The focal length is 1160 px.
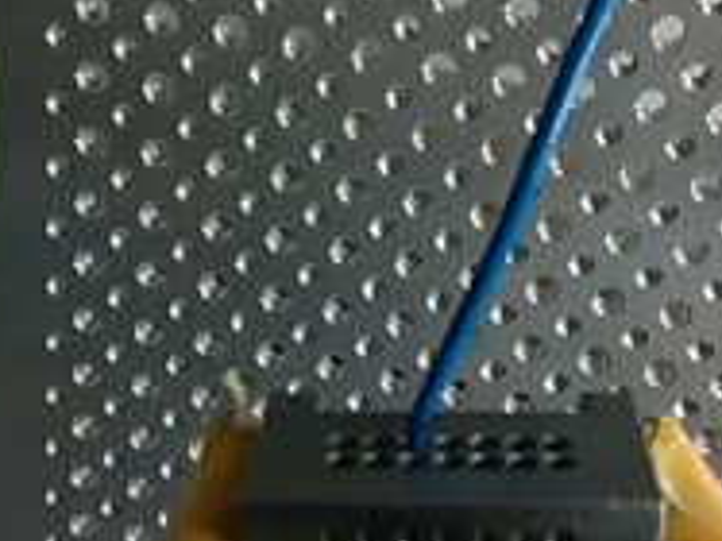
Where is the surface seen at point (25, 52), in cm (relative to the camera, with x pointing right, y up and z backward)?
(-9.7, 6.3, -34.7)

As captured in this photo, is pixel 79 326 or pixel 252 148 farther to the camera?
pixel 79 326

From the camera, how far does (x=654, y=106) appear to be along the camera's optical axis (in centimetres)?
32.1

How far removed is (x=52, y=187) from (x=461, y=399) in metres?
0.142

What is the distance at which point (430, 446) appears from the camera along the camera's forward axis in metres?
0.121

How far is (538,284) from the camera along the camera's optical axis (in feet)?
1.141

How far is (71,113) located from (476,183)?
12.2 cm

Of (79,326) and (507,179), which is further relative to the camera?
(79,326)

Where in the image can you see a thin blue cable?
[538,168]

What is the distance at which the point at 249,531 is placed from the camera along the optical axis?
117mm

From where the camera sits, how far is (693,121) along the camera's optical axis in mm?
316

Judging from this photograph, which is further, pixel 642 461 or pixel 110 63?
pixel 110 63

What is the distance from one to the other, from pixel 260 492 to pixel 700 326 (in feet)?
0.813

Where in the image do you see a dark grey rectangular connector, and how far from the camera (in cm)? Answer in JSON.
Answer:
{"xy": [449, 477], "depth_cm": 11.6}

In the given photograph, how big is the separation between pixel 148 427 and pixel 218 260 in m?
0.067

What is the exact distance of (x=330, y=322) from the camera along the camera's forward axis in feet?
1.186

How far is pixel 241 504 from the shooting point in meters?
0.117

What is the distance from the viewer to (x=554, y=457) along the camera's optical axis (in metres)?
0.119

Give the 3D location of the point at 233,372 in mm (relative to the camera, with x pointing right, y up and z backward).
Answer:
(-41, -33, -375)
